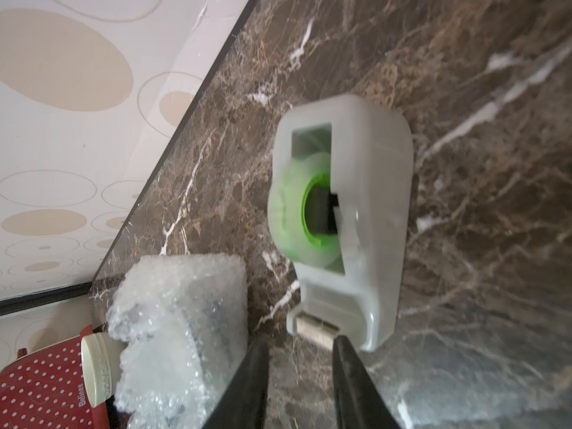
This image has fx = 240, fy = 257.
Given 7 cm, is point (x=376, y=316) nearer the camera than that?

No.

Given 20 cm, is the white tape dispenser at (x=366, y=223) nearer the camera than that?

Yes.

Given 20 cm, is point (x=336, y=301) nearer the camera than that?

Yes.

Given 34 cm, is point (x=244, y=224) nearer the camera than that?

Yes.

Given 20 cm, is point (x=455, y=164) nearer the camera than that?

Yes.

Given 20 cm, is point (x=92, y=127) nearer the camera than that?

No.

What's the depth to point (x=128, y=153)? I need it in centimetres. Number only.

36.7

